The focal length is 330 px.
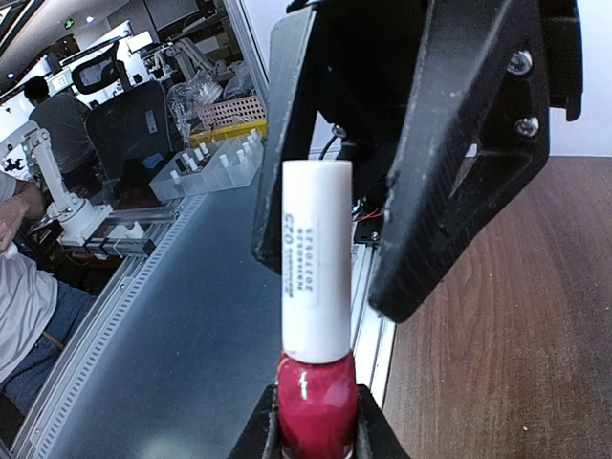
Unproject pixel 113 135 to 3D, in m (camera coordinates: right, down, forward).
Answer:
(-0.878, -0.409, 1.226)

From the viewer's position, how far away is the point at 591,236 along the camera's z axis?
1.203ft

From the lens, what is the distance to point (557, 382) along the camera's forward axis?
0.832ft

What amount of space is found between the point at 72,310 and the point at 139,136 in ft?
2.592

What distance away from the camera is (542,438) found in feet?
0.715

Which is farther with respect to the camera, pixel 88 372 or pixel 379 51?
pixel 88 372

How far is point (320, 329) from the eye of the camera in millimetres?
62

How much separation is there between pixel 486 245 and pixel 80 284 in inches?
95.44

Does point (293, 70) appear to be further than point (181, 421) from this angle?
No

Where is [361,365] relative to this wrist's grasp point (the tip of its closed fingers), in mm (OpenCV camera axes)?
(58, 105, 257)

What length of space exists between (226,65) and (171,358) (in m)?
1.049

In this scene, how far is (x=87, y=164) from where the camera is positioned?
6.796 ft

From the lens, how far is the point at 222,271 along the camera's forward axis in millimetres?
534

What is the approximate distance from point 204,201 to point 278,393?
0.712 metres

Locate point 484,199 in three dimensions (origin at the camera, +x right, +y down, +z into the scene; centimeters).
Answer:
(4.6, -0.7, 7.7)

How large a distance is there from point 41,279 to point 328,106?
958mm

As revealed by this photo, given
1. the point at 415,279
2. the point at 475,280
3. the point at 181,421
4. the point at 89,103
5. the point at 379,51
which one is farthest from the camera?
the point at 89,103

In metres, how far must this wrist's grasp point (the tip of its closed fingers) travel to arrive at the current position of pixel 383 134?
0.094

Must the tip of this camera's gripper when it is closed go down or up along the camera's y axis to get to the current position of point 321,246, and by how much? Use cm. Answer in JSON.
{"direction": "up", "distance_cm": 5.1}

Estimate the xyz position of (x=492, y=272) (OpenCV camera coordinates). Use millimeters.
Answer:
(246, 61, 389)

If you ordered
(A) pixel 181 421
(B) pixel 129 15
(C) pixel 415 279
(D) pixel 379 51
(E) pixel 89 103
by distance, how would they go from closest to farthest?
(C) pixel 415 279
(D) pixel 379 51
(A) pixel 181 421
(E) pixel 89 103
(B) pixel 129 15

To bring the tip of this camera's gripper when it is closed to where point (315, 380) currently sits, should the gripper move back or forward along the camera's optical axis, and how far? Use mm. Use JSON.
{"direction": "back", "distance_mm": 29}

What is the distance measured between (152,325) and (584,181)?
81.0 cm

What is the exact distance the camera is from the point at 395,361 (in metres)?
0.341

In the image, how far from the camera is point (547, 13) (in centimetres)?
6.3

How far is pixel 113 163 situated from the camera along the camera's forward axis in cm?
128.5

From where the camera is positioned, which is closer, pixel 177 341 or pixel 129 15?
pixel 177 341
